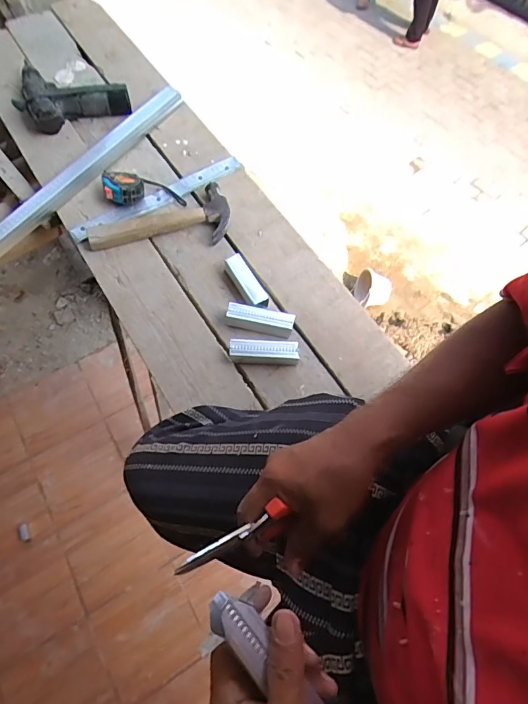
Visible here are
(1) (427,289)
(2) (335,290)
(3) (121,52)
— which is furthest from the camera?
(1) (427,289)

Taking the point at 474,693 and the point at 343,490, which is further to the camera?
the point at 343,490

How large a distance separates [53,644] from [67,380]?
3.902 ft

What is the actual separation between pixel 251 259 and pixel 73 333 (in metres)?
1.888

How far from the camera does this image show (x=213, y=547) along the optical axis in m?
0.336

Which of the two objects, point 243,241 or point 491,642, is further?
point 243,241

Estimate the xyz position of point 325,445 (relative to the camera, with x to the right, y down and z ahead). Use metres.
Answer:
(0.053, 0.081, 0.364)

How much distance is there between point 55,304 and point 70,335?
0.779 feet

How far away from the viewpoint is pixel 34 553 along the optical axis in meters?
1.876

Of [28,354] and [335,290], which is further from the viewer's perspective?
[28,354]

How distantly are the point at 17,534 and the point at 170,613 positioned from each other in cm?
78.1

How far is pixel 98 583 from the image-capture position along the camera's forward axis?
185.9 cm

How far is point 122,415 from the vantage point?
214.9cm

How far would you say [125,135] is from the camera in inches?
32.97

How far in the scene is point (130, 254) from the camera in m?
0.738

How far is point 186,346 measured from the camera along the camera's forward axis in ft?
2.177

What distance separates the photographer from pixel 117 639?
5.643ft

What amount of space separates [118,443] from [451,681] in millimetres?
2019

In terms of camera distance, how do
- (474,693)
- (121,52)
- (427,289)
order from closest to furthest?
(474,693) → (121,52) → (427,289)

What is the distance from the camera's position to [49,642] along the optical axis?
5.656ft

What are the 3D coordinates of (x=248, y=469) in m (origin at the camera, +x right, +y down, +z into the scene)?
(-0.018, 0.133, 0.477)

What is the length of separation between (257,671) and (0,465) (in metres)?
2.163

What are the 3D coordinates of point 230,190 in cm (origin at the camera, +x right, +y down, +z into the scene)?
(-6.3, -30.0, 78.3)
